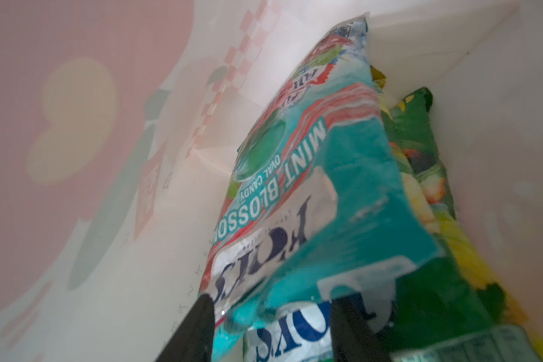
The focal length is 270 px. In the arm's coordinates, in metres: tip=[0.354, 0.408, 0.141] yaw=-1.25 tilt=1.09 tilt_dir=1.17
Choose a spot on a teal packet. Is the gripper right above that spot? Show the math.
Teal packet: pixel (316, 218)
Where the gripper would land: (269, 307)
Error right in the image: about 0.022 m
Error up in the image: about 0.029 m
Image right, in the arm's axes = (cos(yaw), sin(yaw)) = (cos(-1.25), sin(-1.25)) = (0.315, -0.949)
Image up, in the arm's axes = (-sin(yaw), cos(yaw)) = (0.949, 0.315)
Move = error right * image right + error up * image up = 0.022 * (0.315, -0.949) + 0.029 * (0.949, 0.315) = (0.034, -0.012) m
Goal = tip + move = (0.354, 0.408) + (0.034, -0.012) = (0.388, 0.396) m
Length of the move = sqrt(0.034^2 + (-0.012)^2) = 0.036 m
Lined up (within 0.02 m)? 0.036 >= 0.02, so no
